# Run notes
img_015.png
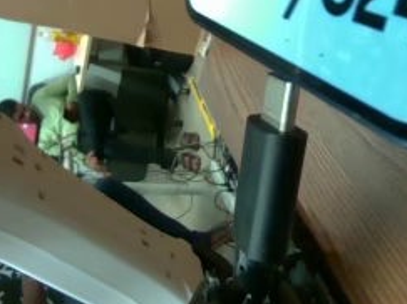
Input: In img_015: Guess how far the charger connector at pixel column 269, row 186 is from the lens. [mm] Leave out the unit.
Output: 88
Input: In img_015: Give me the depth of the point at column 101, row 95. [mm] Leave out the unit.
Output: 2947
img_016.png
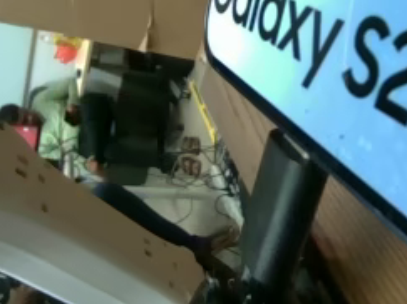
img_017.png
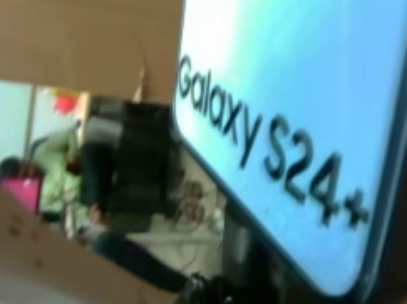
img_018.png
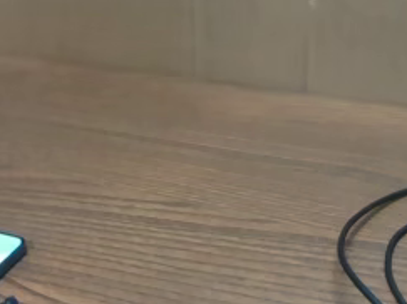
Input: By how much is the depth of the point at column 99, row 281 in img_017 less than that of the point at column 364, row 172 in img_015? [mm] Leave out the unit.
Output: 111
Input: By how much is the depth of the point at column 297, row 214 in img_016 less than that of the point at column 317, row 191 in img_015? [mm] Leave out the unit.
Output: 451
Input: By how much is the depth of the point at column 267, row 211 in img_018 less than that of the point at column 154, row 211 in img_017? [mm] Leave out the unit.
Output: 2543
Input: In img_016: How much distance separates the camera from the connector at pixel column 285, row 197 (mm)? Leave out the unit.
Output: 79
